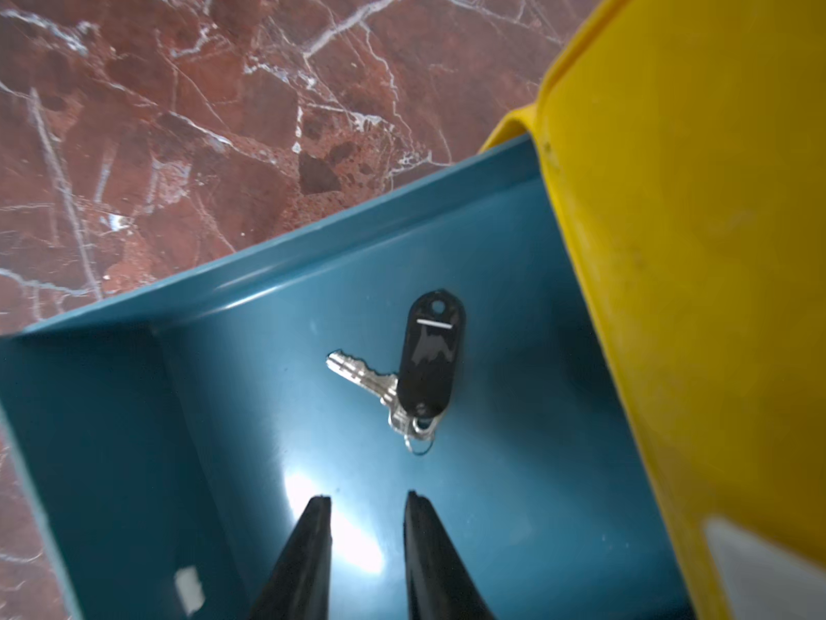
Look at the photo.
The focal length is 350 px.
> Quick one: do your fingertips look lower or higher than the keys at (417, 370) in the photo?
In the photo, the fingertips appear lower than the keys at (417, 370).
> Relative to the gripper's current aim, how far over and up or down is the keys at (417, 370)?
0.020 m to the right and 0.003 m up, roughly.
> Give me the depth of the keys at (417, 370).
0.145 m, roughly.
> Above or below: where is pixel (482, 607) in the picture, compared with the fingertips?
Pixel (482, 607) appears below the fingertips in the picture.
